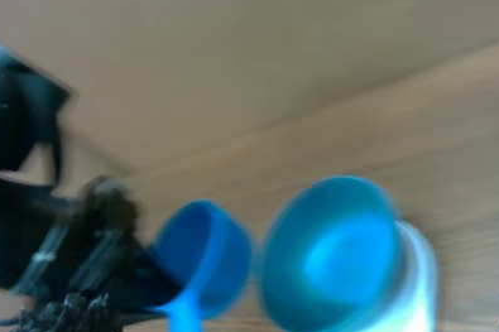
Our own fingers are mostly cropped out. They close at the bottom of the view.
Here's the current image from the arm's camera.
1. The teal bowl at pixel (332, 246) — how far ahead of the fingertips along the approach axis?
32.9 cm.
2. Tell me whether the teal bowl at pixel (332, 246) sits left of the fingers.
No.
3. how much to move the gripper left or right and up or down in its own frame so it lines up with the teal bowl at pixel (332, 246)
2.6 cm to the right, then 20.9 cm down.
